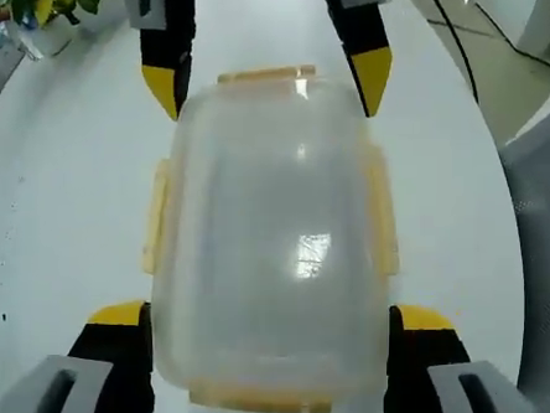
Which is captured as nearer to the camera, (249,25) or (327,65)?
(327,65)

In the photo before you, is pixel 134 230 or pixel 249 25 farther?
pixel 249 25

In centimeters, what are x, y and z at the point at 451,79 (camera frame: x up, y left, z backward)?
(13.5, -19.7, -21.5)

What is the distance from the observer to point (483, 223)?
0.547 feet

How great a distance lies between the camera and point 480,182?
0.582 feet

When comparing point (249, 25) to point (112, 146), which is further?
point (249, 25)

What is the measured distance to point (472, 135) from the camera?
0.630 ft

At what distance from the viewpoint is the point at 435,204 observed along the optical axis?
0.179 m

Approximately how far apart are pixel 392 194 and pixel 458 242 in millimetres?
69

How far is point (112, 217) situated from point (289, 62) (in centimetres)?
23.7

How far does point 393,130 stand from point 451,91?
10.0 cm

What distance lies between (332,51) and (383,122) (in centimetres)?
10.7

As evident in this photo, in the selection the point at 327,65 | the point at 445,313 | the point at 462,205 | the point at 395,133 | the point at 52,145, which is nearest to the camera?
the point at 445,313

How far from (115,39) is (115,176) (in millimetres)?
325

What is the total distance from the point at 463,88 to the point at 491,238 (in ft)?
0.542

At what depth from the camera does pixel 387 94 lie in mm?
217

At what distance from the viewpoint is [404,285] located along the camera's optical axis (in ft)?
0.539

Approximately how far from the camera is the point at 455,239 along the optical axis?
0.168 meters

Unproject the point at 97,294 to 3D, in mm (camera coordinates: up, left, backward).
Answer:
(-84, 161, -190)

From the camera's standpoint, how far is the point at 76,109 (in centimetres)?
28.4

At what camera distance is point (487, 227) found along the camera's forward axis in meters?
0.165

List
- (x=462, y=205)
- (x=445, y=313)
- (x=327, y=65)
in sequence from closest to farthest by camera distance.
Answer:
1. (x=445, y=313)
2. (x=462, y=205)
3. (x=327, y=65)

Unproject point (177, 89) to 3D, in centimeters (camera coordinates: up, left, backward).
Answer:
(6.5, 5.5, -13.0)
